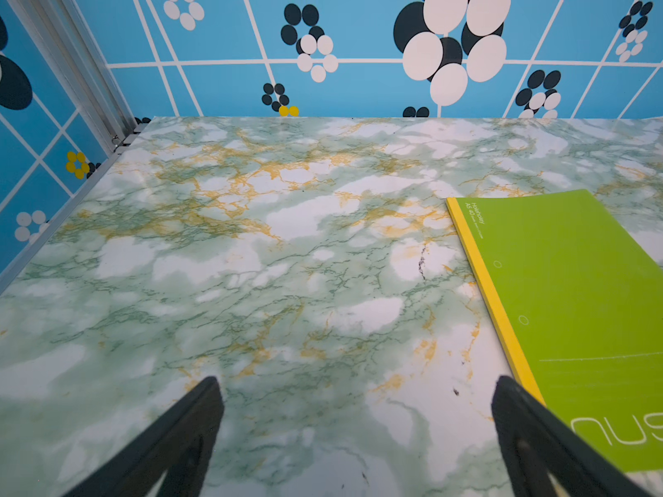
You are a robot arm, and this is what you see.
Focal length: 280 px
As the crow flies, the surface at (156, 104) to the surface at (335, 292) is 15.7 inches.
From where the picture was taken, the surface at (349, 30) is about 14.0 inches away.
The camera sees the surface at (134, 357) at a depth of 7.7 inches.
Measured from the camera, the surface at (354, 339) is 7.7 inches away.
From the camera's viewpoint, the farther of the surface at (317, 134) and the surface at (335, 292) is the surface at (317, 134).
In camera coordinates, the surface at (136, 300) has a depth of 8.7 inches.
